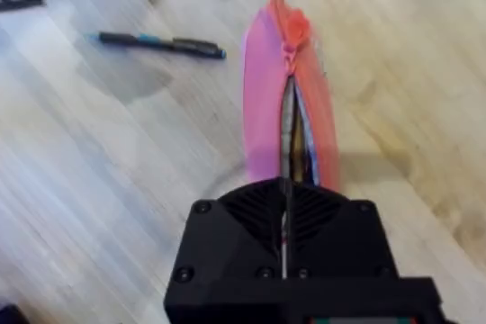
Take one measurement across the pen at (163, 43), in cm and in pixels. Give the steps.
True span ~ 13.1 cm
Edge pixels: (98, 34), (225, 52)
Apparent span = sqrt((225 - 98)**2 + (52 - 34)**2) = 128 px
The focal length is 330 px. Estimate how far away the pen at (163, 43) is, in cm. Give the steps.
Distance from the camera = focal length * true span / apparent span = 330 * 13.1 / 128 = 33.8 cm
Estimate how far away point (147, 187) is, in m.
0.352
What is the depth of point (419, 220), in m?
0.359
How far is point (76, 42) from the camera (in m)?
0.347
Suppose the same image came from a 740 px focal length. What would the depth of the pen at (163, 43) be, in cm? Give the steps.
Distance from the camera = focal length * true span / apparent span = 740 * 13.1 / 128 = 75.7 cm
